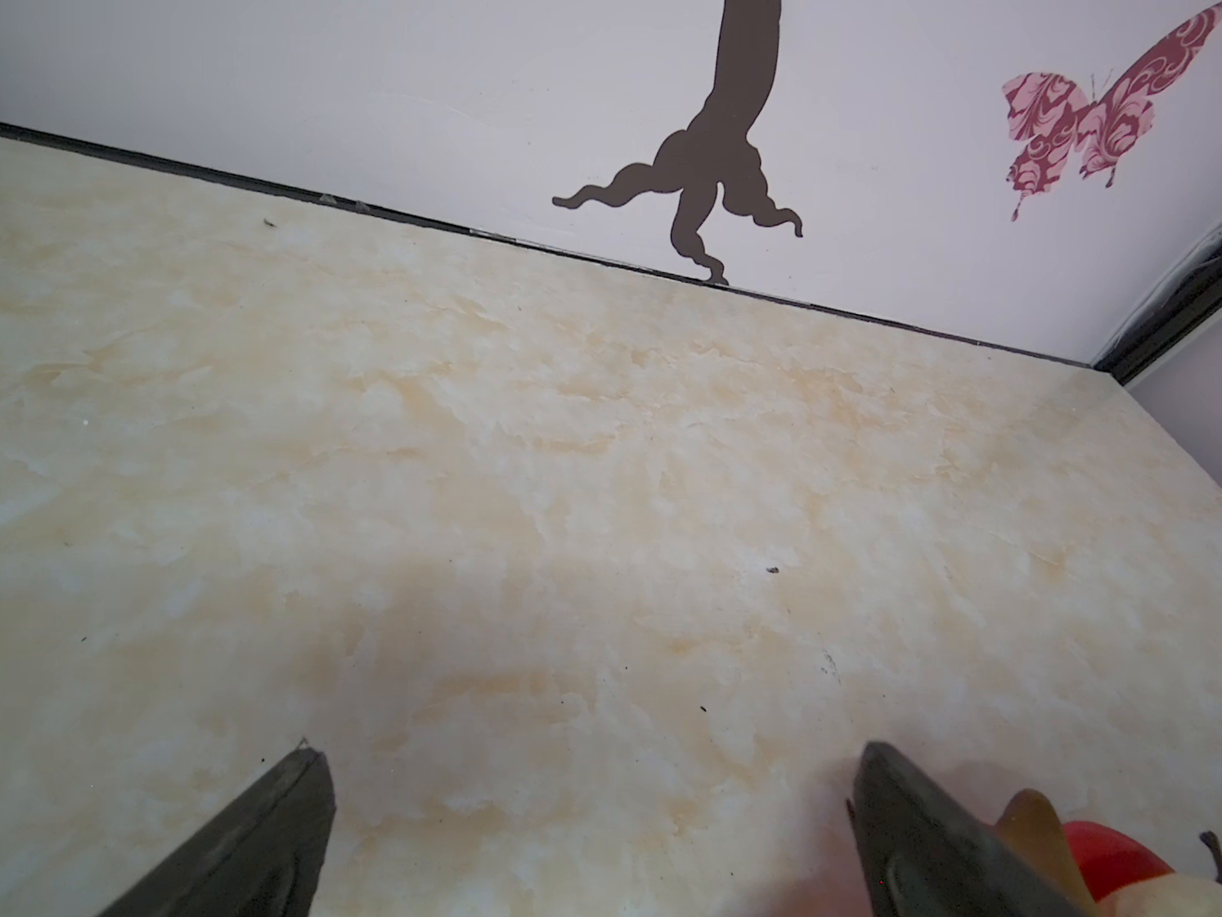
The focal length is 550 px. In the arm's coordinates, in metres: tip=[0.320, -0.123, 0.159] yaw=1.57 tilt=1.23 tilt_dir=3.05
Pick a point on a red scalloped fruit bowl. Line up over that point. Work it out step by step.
Red scalloped fruit bowl: pixel (1106, 846)
Spot straight below the gripper: (479, 905)
Offset right in the image ≈ 0.252 m
Offset up in the image ≈ 0.020 m
Image right, in the arm's axes = (cos(yaw), sin(yaw)) = (cos(1.57), sin(1.57)) = (0.001, 1.000)
Image up, in the arm's axes = (-sin(yaw), cos(yaw)) = (-1.000, 0.001)
Move = offset right × image right + offset up × image up = 0.252 × (0.001, 1.000) + 0.020 × (-1.000, 0.001) = (-0.020, 0.252) m
Goal = tip + move = (0.320, -0.123) + (-0.020, 0.252) = (0.300, 0.129) m
Length of the move = √((-0.020)² + 0.252²) = 0.253 m
Lined up already (within 0.02 m)? 0.253 ≥ 0.02, so no
